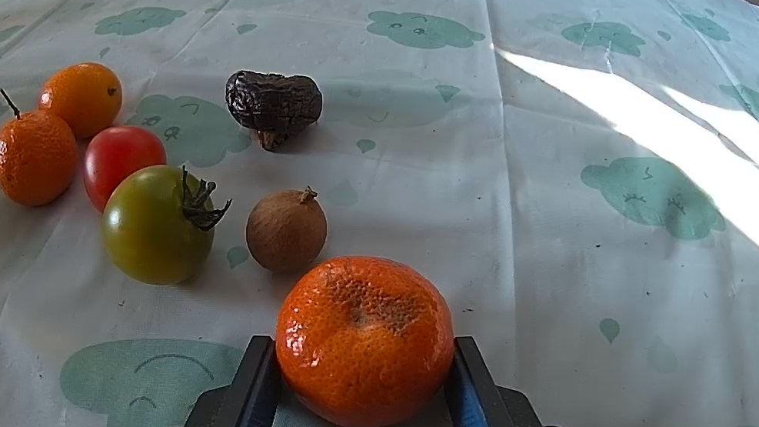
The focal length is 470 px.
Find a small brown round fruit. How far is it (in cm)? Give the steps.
Location: (285, 231)
Endpoints: (281, 190), (292, 274)
Size in the image = √((292 - 281)² + (274 - 190)²) = 85 px
Actual size ≈ 2.5 cm
Distance = focal length · actual size / size in the image = 470 · 2.5 / 85 = 13.8 cm
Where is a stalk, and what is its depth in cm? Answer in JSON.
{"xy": [198, 204], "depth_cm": 13.1}
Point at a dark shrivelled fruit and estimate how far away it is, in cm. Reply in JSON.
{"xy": [274, 110], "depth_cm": 16.6}
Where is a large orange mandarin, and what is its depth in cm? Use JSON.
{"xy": [366, 341], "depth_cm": 9.8}
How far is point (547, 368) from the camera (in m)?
0.125
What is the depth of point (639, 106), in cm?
20.8
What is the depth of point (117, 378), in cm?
12.2
